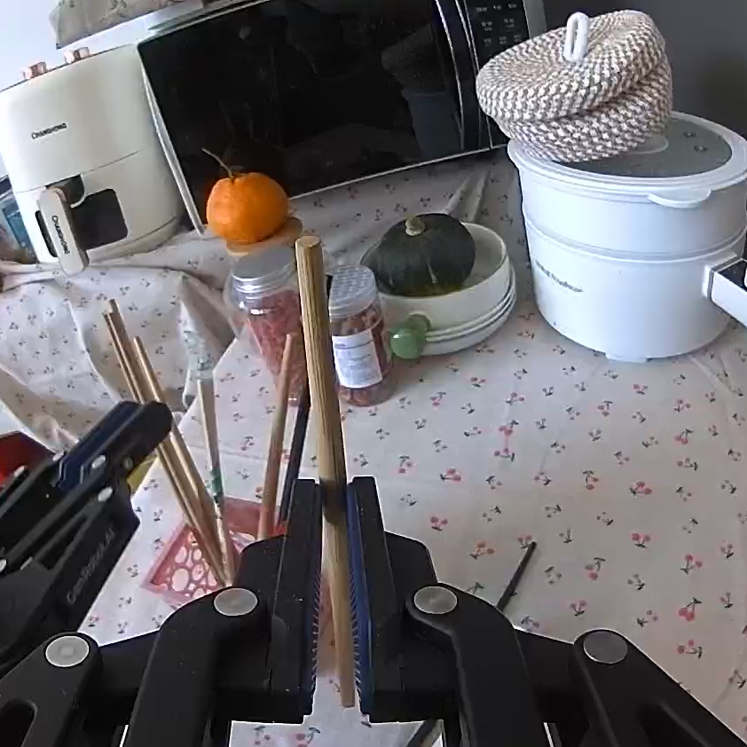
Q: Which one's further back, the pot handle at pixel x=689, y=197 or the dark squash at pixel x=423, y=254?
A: The dark squash is deeper.
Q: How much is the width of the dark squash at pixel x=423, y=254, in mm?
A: 111 mm, roughly.
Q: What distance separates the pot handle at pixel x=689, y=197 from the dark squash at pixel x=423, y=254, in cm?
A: My estimate is 25.1 cm.
